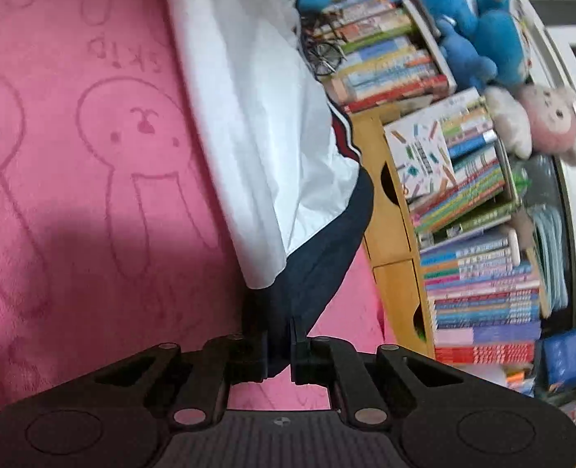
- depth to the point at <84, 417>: 4.4 centimeters
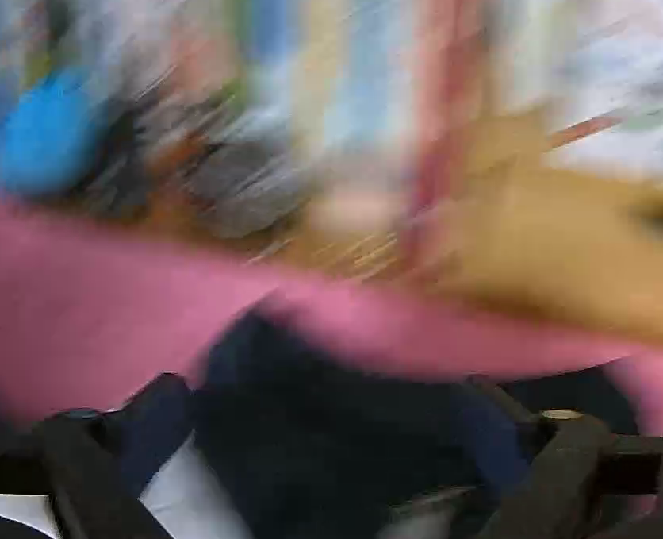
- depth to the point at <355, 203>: 31.9 centimeters
